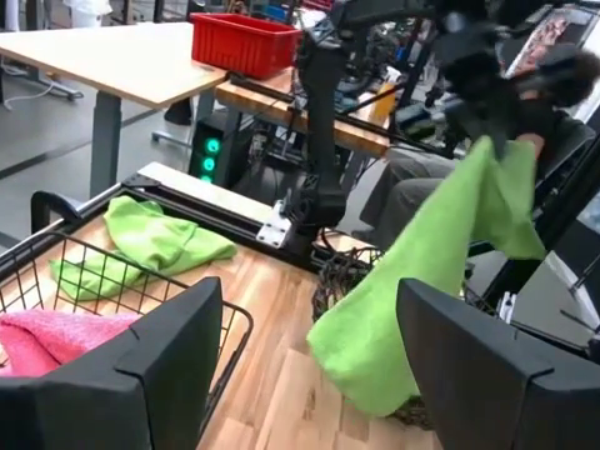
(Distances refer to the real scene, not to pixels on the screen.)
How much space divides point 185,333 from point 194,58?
7.361 ft

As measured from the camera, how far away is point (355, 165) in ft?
6.107

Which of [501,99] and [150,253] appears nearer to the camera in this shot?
[501,99]

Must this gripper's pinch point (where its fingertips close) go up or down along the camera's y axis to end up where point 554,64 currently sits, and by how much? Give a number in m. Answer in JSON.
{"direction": "up", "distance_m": 0.173}

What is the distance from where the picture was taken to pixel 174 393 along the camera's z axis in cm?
6.7

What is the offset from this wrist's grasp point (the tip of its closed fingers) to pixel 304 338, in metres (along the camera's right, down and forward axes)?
(0.002, 0.158, 0.527)

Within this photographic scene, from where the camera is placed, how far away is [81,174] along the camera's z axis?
8.106 ft

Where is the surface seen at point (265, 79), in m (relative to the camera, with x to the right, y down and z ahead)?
(-0.179, -0.750, 2.085)

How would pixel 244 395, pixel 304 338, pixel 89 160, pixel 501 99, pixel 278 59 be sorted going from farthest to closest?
pixel 89 160 → pixel 278 59 → pixel 304 338 → pixel 244 395 → pixel 501 99

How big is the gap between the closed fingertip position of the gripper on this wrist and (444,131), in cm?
42.1

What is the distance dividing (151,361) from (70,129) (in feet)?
11.208

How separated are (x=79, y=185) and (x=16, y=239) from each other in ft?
2.014

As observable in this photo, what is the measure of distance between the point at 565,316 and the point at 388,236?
4.317 feet

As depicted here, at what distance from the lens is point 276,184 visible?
9.781 feet

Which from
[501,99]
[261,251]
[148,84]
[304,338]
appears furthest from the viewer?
[148,84]

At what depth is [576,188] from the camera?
0.627 metres

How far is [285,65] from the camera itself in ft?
7.543

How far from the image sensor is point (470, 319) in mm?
82

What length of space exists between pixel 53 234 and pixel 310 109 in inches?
18.66

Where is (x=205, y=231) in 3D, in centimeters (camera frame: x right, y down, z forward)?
(-18.1, 1.3, 76.6)

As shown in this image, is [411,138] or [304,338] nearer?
[411,138]

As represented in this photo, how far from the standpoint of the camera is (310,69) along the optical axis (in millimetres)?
684

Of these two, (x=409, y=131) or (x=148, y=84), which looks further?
(x=148, y=84)

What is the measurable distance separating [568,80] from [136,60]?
1791mm

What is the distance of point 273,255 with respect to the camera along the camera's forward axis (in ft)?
2.615

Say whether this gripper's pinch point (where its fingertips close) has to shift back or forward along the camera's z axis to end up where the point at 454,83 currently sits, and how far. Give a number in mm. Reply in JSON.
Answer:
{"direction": "forward", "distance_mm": 322}

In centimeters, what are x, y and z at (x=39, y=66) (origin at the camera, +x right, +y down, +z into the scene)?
(-95.3, -57.9, 142.2)
